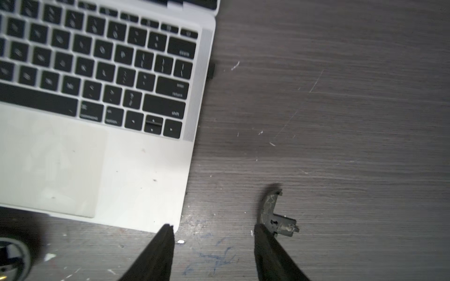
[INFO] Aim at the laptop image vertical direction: up
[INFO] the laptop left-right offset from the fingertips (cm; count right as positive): -10.5
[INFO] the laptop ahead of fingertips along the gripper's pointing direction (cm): 9.6
